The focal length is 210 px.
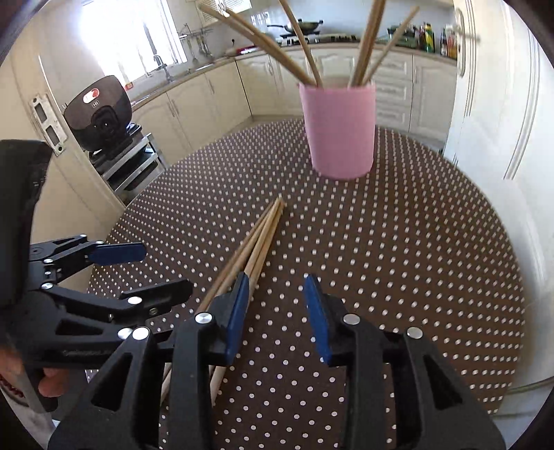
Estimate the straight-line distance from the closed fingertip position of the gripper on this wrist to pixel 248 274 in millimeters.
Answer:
48

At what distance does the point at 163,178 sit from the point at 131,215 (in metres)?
0.086

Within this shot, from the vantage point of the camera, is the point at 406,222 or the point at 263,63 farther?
the point at 263,63

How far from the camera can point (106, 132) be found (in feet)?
1.816

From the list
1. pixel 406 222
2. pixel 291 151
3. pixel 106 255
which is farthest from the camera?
pixel 291 151

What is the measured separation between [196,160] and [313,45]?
1561 millimetres

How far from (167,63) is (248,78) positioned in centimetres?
90.3

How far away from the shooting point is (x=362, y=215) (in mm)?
193

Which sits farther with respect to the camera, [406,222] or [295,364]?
[406,222]

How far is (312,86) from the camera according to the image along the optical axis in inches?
6.51

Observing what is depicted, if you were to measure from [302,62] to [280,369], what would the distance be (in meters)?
1.871

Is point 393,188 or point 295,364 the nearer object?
point 295,364

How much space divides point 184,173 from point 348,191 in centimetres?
25.5

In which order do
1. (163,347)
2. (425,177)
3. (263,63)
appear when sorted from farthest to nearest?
(263,63) > (425,177) > (163,347)

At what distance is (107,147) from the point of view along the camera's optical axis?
1.950 feet

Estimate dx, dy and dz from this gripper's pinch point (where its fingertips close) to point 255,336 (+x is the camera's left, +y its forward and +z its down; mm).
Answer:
(16, 13, 45)

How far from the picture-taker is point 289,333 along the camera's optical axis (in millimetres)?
139

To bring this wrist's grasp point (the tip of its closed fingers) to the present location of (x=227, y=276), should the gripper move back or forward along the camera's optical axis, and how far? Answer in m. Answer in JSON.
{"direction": "forward", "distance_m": 0.049}

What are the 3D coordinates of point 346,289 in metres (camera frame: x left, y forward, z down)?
(-0.054, 0.154, 0.049)

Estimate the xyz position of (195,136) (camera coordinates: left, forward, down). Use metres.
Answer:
(0.659, 1.557, -0.730)

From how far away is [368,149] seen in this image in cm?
20.7

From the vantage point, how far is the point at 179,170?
0.332m

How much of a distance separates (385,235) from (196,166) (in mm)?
294

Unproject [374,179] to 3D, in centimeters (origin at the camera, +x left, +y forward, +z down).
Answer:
(-11.2, 22.1, -5.3)

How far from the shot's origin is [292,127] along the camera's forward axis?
338 millimetres

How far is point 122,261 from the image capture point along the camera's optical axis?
153 mm

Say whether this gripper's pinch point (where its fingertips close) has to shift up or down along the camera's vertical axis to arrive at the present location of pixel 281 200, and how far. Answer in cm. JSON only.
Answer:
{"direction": "up", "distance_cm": 6.3}
